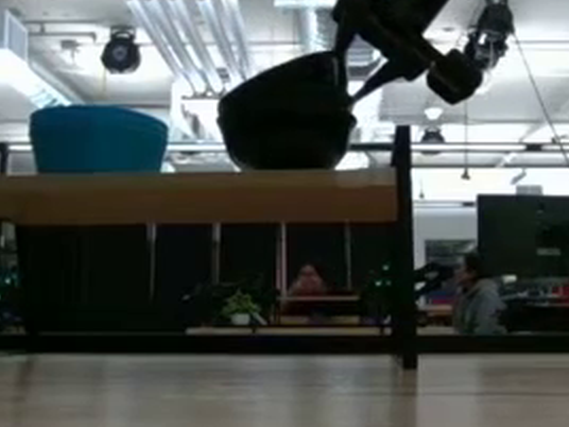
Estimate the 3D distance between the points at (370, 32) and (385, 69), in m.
0.10
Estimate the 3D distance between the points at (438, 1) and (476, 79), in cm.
7.7
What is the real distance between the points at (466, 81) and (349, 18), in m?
0.11
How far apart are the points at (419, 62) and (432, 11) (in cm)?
5.1
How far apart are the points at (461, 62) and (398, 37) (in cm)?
6.3
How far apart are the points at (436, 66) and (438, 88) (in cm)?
3.3
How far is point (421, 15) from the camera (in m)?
0.59
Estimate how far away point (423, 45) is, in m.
0.60
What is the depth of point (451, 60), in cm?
59.1
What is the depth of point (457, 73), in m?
0.59
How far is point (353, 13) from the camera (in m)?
0.58
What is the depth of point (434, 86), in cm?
64.7
